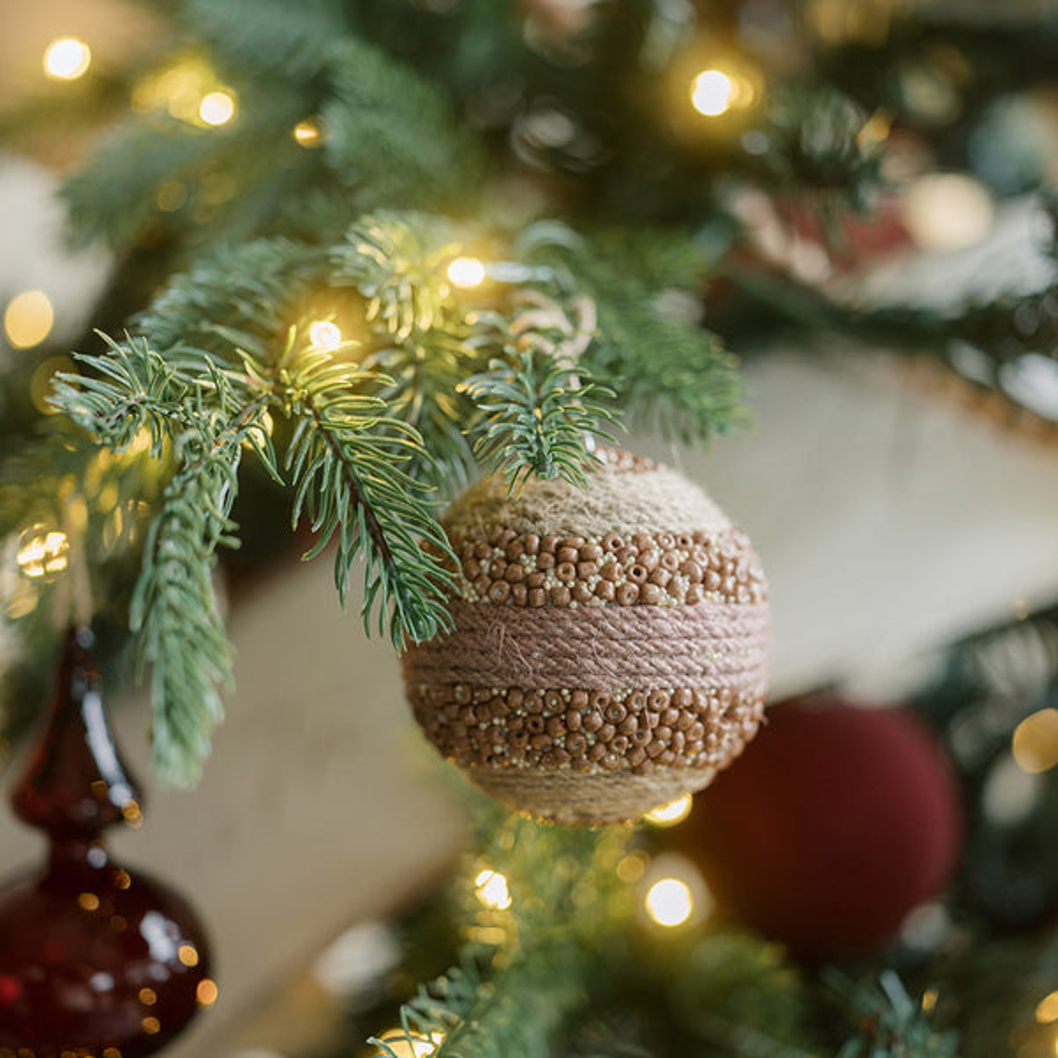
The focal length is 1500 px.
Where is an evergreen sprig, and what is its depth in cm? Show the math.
Position in the image: (365, 494)
Edges: (302, 353), (425, 635)
Span in the image = sqrt((425 - 302)^2 + (635 - 353)^2) = 308 px
Real span ≈ 6.0 cm
Distance = focal length * real span / span in the image = 1500 * 6.0 / 308 = 29.2 cm
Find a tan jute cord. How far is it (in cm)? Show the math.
Position in the image: (588, 792)
Edges: (478, 787), (715, 776)
Span in the image = sqrt((715 - 478)^2 + (787 - 776)^2) = 237 px
Real span ≈ 5.1 cm
Distance = focal length * real span / span in the image = 1500 * 5.1 / 237 = 32.3 cm
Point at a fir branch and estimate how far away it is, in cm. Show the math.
Position in the image: (173, 529)
Edges: (141, 339), (194, 776)
Span in the image = sqrt((194 - 141)^2 + (776 - 339)^2) = 440 px
Real span ≈ 8.2 cm
Distance = focal length * real span / span in the image = 1500 * 8.2 / 440 = 28.0 cm
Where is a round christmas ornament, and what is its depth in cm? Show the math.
Position in the image: (595, 644)
Edges: (499, 799), (690, 482)
Span in the image = sqrt((690 - 499)^2 + (799 - 482)^2) = 370 px
Real span ≈ 7.6 cm
Distance = focal length * real span / span in the image = 1500 * 7.6 / 370 = 30.8 cm
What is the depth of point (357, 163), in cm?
40.4
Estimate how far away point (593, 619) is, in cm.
30.2
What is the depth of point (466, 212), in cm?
44.9
